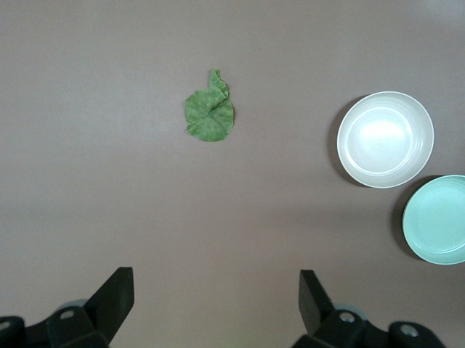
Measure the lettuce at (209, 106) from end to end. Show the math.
True size ≈ 13.5 cm
Endpoints: (209, 76), (209, 141)
Apparent size = 141 - 76 = 65 px
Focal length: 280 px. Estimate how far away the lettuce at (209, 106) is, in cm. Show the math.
Depth = focal length × true size / apparent size = 280 × 13.5 / 65 = 58.2 cm
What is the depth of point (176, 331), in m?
0.66
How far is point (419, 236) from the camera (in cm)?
61.7
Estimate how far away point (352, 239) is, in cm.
62.8
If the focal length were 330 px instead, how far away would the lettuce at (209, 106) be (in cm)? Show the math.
Depth = focal length × true size / apparent size = 330 × 13.5 / 65 = 68.5 cm
